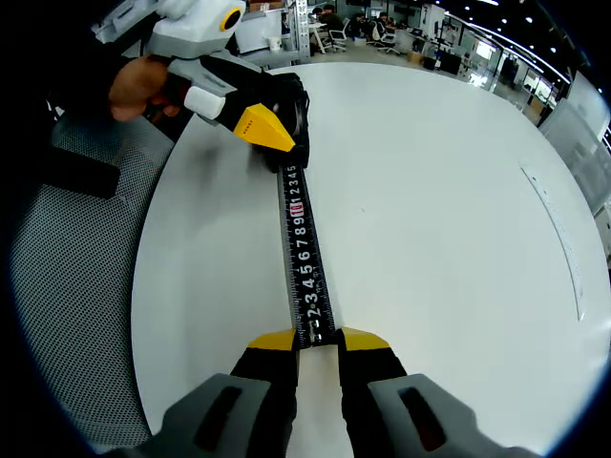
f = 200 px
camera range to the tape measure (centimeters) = 12.4
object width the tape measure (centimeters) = 2.4
